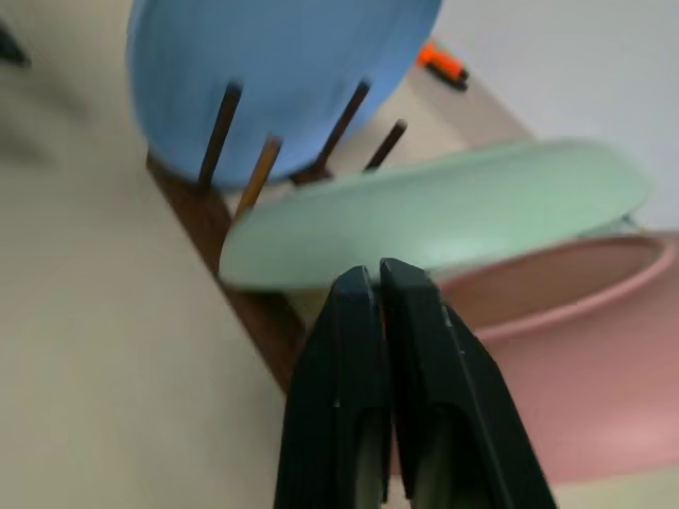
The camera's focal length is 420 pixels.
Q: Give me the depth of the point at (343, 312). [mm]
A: around 73mm
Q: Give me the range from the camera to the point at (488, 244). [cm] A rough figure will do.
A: around 11cm
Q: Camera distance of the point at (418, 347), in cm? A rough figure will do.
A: around 6cm
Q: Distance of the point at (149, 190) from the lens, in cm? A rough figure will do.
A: around 27cm
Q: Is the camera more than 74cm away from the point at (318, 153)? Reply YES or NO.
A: NO
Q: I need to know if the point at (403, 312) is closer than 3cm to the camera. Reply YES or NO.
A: NO
